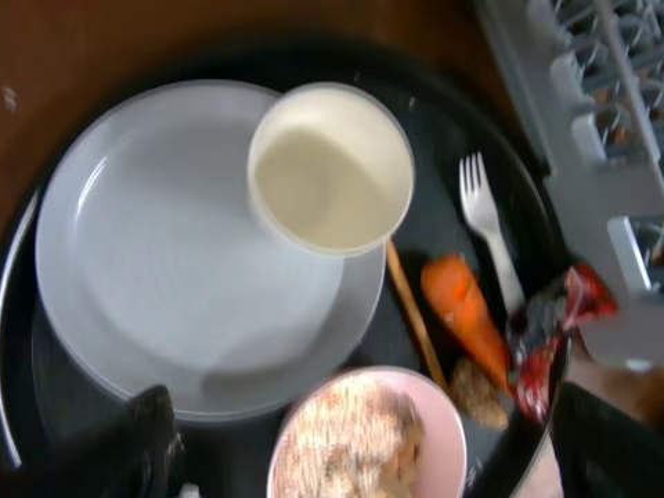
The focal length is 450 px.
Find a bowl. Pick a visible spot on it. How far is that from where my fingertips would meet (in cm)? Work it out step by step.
Where the fingertips would meet: at (361, 409), depth ≈ 9.5 cm
Bowl: at (329, 150), depth ≈ 24.2 cm
Ahead = object depth − fingertip depth = 24.2 − 9.5 = 14.7 cm
Right of the fingertips ≈ -1.9 cm
Down from the fingertips ≈ -8.8 cm
Total distance = √(ahead² + right² + down²) = √(14.7² + (-1.9)² + (-8.8)²) = 17.2 cm
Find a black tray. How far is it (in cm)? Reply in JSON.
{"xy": [43, 401], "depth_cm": 23.6}
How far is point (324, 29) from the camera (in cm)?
29.4
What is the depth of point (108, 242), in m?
0.245
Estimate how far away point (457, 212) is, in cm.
32.1
